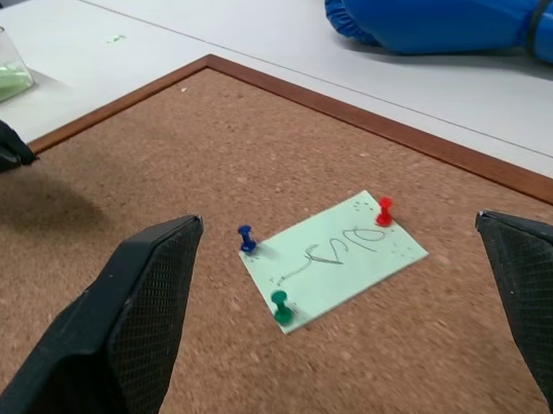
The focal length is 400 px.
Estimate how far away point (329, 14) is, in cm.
37.5
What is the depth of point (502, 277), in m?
0.092
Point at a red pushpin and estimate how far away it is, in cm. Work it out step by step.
Location: (384, 211)
Edges: (384, 197), (384, 227)
Size in the image = 227 - 197 = 30 px
True size ≈ 1.6 cm
Distance from the camera = focal length · true size / size in the image = 400 · 1.6 / 30 = 21.3 cm
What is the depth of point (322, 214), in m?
0.216
